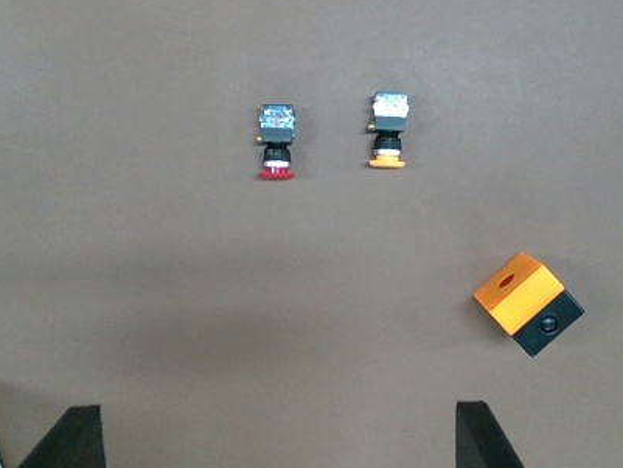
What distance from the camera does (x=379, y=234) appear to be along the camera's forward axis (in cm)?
66.8

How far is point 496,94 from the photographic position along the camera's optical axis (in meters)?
0.64

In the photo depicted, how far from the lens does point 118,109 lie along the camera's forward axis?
658 mm

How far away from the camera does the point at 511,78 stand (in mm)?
636

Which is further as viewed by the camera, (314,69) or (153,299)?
(153,299)

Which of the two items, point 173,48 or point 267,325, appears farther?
point 267,325

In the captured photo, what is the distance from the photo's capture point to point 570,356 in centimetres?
68.0

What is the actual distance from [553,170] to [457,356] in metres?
0.23

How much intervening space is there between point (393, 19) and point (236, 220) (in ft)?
0.91

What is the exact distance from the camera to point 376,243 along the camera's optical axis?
2.197ft

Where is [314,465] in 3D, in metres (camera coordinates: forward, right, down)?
(0.712, 0.004, 0.267)

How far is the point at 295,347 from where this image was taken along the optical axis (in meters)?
0.69

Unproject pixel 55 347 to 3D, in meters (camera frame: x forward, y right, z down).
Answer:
(0.700, -0.294, 0.129)

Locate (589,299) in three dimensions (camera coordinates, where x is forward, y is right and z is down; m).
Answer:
(0.669, 0.310, 0.072)

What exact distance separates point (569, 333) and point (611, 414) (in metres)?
0.11

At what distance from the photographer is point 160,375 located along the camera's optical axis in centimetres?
70.1

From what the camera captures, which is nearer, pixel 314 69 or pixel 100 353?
pixel 314 69

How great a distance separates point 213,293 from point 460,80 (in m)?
0.36

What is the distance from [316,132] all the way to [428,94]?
128 millimetres

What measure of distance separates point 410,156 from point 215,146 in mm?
215

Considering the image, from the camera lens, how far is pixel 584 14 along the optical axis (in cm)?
62.3
